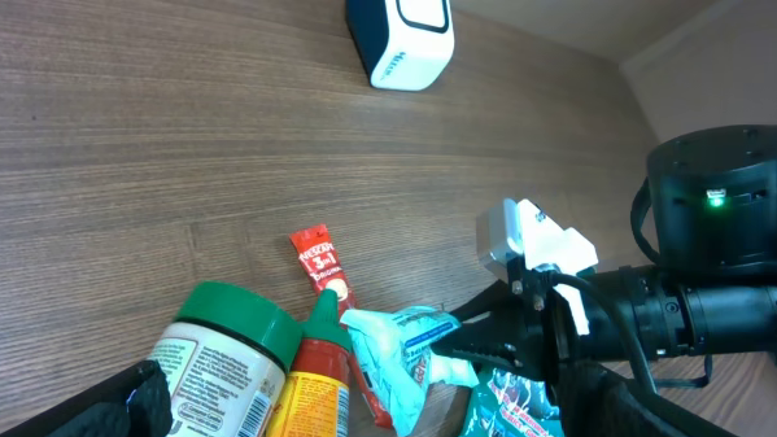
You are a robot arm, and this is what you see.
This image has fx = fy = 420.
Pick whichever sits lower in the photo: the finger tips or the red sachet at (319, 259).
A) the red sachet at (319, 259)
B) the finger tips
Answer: B
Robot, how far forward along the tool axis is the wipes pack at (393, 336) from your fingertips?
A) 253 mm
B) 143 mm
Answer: B
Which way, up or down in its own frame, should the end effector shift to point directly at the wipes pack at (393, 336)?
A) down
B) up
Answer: A
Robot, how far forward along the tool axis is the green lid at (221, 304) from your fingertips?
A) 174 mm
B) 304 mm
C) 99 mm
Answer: C
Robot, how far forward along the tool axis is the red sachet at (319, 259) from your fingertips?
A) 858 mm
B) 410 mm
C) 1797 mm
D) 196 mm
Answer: D
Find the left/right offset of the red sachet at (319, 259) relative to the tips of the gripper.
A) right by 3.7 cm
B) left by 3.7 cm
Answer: B
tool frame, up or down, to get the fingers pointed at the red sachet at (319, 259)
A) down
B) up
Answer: A
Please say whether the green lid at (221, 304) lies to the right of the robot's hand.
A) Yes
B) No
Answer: B
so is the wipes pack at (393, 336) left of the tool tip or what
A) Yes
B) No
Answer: B
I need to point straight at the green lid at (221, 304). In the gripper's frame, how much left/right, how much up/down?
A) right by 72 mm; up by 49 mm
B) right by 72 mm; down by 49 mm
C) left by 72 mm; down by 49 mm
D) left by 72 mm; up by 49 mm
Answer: C
